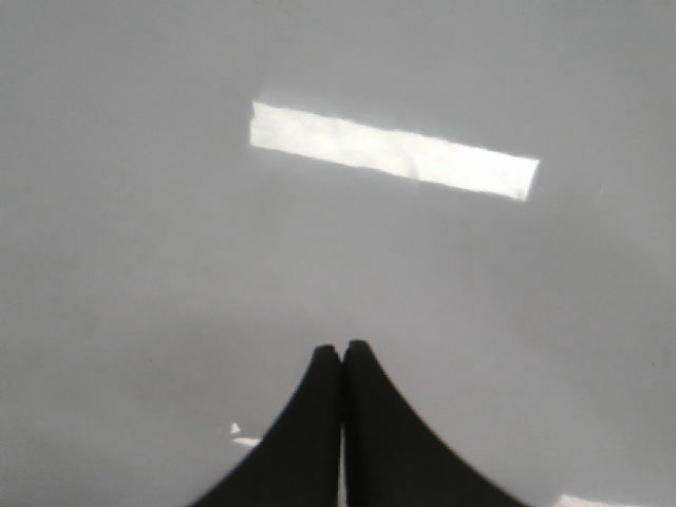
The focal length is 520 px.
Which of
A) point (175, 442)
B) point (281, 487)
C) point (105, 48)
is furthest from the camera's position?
point (105, 48)

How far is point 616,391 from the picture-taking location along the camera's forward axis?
20.1 cm

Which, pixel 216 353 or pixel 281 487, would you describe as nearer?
pixel 281 487

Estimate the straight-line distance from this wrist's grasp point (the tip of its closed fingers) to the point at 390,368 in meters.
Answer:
0.088

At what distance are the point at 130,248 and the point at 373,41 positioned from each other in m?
0.144

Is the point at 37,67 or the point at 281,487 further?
the point at 37,67

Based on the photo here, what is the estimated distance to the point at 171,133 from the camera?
0.226 meters

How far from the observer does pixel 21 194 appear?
0.215 m

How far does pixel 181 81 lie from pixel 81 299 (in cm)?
10.3

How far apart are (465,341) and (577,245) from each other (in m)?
0.064

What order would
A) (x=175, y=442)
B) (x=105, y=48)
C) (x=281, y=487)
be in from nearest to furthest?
1. (x=281, y=487)
2. (x=175, y=442)
3. (x=105, y=48)

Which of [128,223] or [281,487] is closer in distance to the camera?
[281,487]

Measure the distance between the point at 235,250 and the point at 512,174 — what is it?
0.124 metres

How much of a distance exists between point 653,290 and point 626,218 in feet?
0.105

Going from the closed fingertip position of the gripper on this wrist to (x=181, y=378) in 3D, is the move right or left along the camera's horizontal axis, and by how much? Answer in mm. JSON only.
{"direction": "left", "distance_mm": 62}

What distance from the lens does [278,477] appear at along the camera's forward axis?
66 mm

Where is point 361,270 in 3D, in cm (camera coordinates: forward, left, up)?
(21.2, -0.8, -1.2)

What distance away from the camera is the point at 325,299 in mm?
209

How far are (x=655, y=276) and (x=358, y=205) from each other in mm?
126

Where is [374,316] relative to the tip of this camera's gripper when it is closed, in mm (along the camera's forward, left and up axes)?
(90, -12, 2)

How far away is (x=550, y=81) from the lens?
0.242 m

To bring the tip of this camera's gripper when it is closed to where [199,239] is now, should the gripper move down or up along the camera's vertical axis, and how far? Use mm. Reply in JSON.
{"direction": "up", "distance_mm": 33}

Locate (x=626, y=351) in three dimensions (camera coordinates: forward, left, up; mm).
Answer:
(206, -112, -43)

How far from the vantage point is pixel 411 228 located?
218 millimetres

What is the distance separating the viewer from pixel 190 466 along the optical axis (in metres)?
0.190

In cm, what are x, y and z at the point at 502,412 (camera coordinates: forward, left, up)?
(19.8, -6.1, -6.5)

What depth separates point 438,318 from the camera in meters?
0.208
